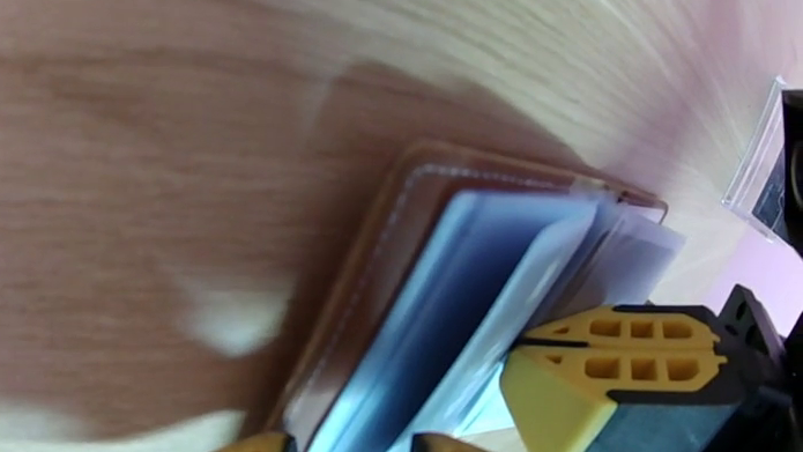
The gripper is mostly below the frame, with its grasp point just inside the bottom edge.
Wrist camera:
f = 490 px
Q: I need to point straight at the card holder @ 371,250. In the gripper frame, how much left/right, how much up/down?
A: 0.2 cm to the right / 4.0 cm up
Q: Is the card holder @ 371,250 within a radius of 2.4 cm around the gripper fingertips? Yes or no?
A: No
